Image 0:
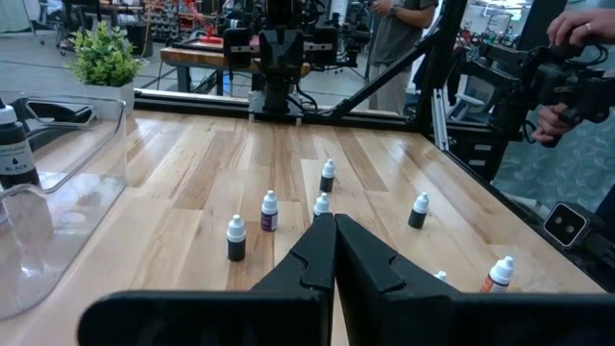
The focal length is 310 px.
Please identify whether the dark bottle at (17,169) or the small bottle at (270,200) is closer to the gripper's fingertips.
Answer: The small bottle.
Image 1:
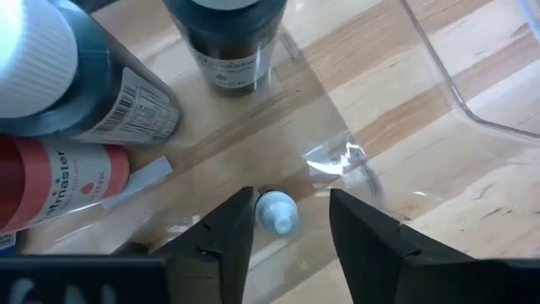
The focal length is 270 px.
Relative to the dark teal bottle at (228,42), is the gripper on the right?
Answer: Yes.
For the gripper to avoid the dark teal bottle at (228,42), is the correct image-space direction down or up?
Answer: Down.
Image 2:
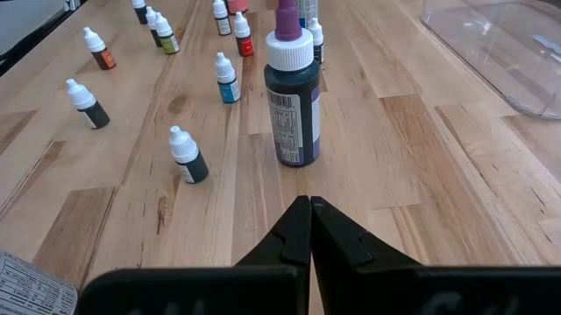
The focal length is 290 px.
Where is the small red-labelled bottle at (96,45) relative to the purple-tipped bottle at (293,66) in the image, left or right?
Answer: Left.
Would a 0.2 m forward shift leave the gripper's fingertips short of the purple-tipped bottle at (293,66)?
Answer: No.
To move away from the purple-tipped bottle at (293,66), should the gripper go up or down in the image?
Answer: Down.
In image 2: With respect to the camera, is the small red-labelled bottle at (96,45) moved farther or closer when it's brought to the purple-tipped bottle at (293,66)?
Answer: Closer.
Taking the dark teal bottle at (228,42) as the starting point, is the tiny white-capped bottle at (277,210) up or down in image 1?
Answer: Down.
